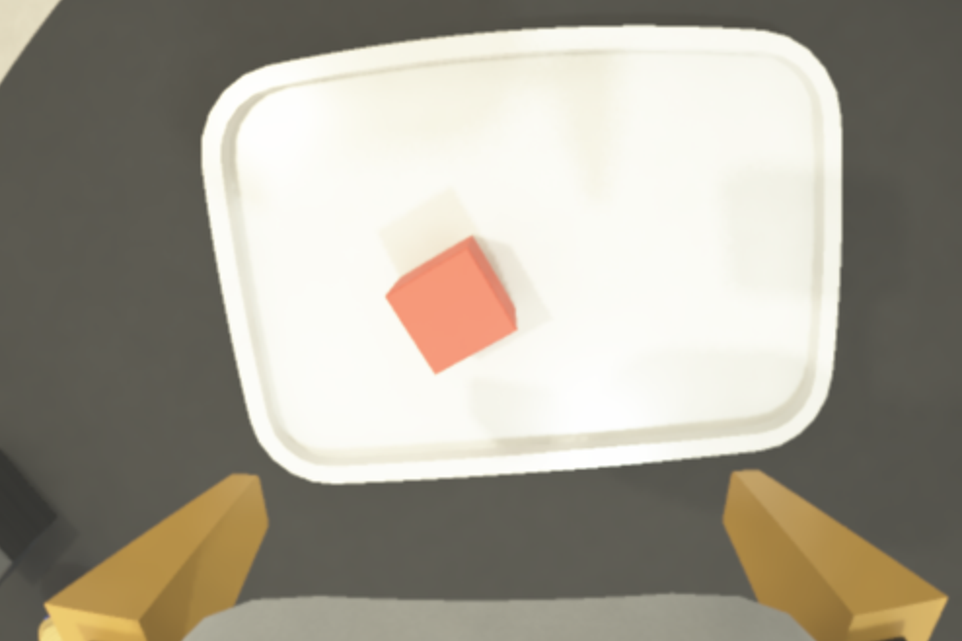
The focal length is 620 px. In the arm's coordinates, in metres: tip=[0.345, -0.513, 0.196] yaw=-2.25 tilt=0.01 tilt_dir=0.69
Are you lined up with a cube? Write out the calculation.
Cube: at (452, 304)
Where the gripper would land: (498, 350)
Gap right in the picture ≈ -0.014 m
Gap up in the picture ≈ 0.027 m
Picture right, in the arm's axes = (cos(yaw), sin(yaw)) = (cos(-2.25), sin(-2.25)) = (-0.628, -0.778)
Picture up, in the arm's axes = (-sin(yaw), cos(yaw)) = (0.778, -0.628)
Move = gap right · picture right + gap up · picture up = -0.014 · (-0.628, -0.778) + 0.027 · (0.778, -0.628) = (0.030, -0.006) m
Target = tip + move = (0.345, -0.513) + (0.030, -0.006) = (0.375, -0.519) m
Distance to move = √(0.030² + (-0.006)²) = 0.031 m
Lined up (within 0.02 m)? 0.031 ≥ 0.02, so no
